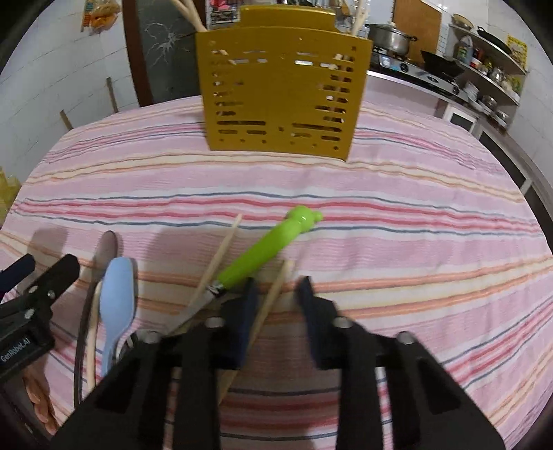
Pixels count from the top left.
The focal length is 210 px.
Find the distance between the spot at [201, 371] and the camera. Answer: 0.051 meters.
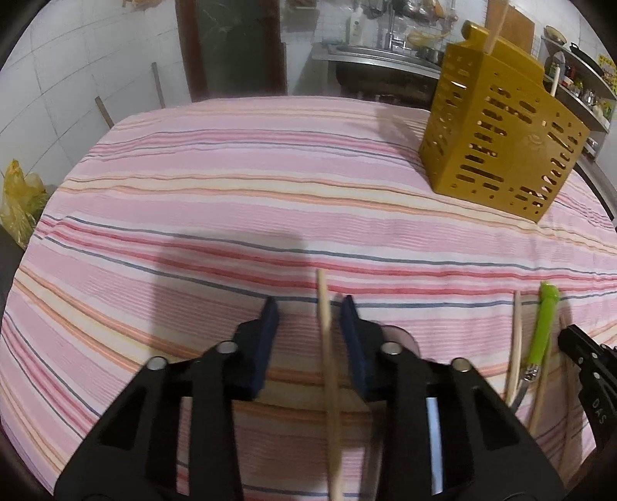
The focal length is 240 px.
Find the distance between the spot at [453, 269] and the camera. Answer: 0.135 meters.
